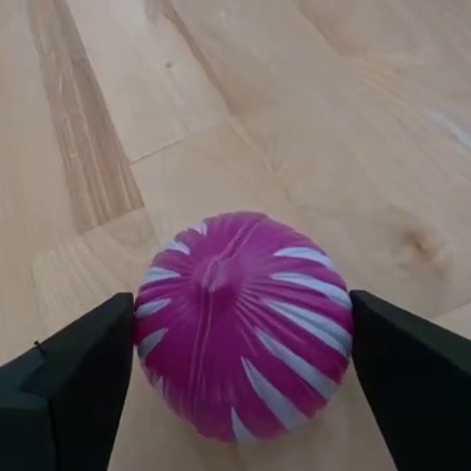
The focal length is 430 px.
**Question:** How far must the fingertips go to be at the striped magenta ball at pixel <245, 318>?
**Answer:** Distance is 2.1 cm.

